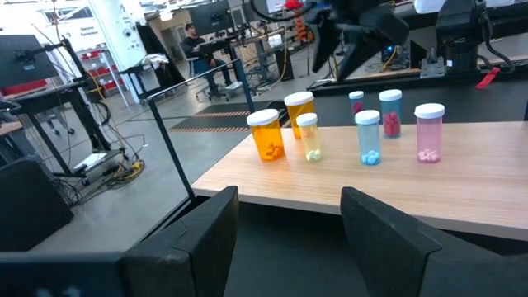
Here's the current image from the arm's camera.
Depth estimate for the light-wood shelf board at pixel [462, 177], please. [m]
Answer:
Estimated at 0.259 metres.
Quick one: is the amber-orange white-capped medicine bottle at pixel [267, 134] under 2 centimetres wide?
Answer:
No.
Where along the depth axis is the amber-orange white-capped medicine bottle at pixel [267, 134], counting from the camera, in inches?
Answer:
It's about 15.0 inches away.
